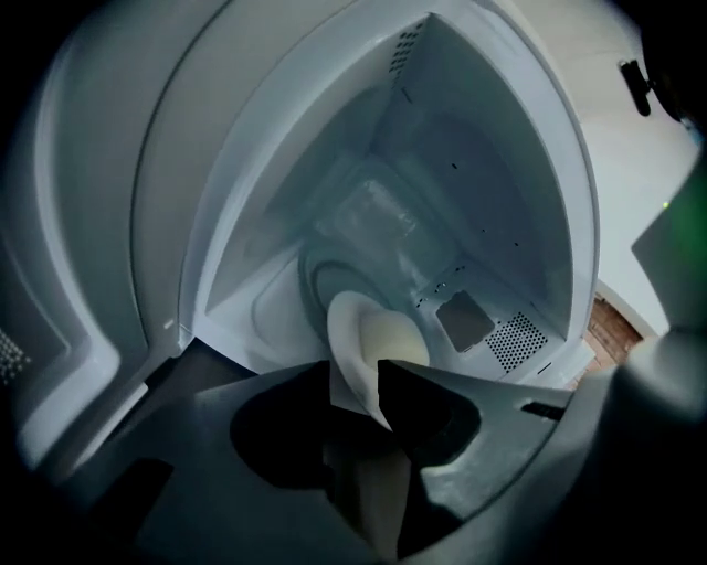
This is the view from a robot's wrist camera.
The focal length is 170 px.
What distance is the surface at x=324, y=277 from the camera at? Use meters. A rough figure will do.
0.21
What's the as-the-crow-flies distance from the surface at x=474, y=319 to the surface at x=318, y=292? Use meters. A rough figure will do.
0.24
I need to know if the surface at x=420, y=310 is closer than 0.64 metres to the camera.
Yes
Estimate the camera's range to the surface at x=306, y=362. Use meters. A rough figure will do.
0.11
